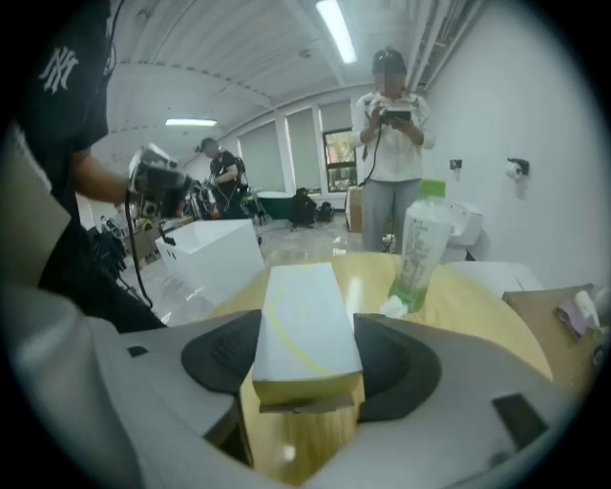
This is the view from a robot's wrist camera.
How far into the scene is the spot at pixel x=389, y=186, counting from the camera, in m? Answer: It's 0.771 metres away.
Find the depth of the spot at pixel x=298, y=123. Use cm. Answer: Depth: 287.7 centimetres.
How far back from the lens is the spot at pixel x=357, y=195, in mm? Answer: Looks like 1924 millimetres.
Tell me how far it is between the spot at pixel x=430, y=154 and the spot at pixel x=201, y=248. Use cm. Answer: Roughly 355.2 centimetres.
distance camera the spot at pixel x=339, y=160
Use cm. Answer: Somewhere near 296.5 centimetres.
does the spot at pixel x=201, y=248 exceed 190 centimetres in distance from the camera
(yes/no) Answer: no
